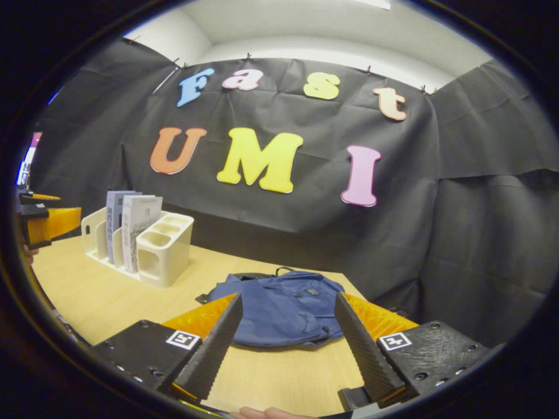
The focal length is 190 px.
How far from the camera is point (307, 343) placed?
275 mm

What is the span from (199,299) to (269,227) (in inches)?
18.43

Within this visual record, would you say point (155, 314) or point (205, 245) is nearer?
point (155, 314)

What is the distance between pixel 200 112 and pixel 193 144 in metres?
0.23

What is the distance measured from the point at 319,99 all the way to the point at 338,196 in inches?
23.80

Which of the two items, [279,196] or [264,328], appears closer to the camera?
[264,328]

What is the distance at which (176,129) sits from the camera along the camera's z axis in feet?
2.87

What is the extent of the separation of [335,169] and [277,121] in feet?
1.28

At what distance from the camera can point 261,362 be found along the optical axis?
225mm

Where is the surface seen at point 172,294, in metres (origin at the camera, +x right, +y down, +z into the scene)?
(-0.287, 0.242, 0.398)

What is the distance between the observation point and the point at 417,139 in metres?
0.74

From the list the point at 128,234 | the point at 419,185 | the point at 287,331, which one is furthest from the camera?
the point at 419,185

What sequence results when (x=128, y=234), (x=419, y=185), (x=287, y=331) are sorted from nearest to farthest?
(x=287, y=331), (x=128, y=234), (x=419, y=185)

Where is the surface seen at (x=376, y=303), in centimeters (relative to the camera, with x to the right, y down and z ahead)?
(47.1, 50.7, 73.7)

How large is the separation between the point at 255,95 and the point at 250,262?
0.98 m

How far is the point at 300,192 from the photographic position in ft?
2.68

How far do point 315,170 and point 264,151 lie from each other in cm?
25.5

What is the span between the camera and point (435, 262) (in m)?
0.61

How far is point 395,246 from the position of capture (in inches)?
29.53

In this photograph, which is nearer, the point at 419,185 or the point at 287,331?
the point at 287,331

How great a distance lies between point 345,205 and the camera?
77.6cm

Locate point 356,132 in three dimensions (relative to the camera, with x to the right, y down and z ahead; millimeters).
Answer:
(363, -429, 809)

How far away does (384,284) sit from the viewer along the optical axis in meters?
0.74
